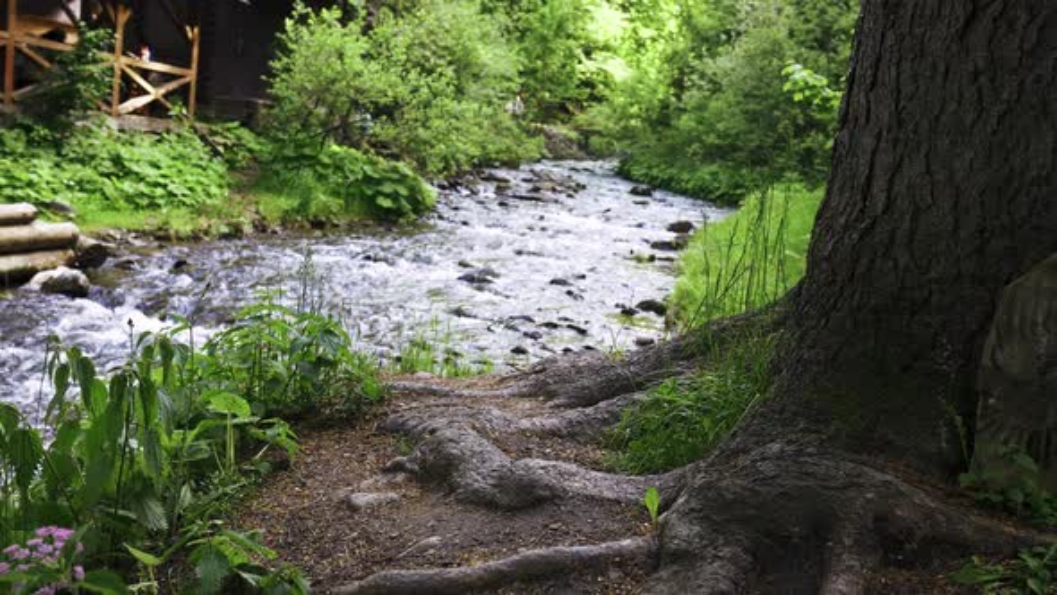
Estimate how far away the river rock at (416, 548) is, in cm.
330.5
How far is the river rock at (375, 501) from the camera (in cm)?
378.9
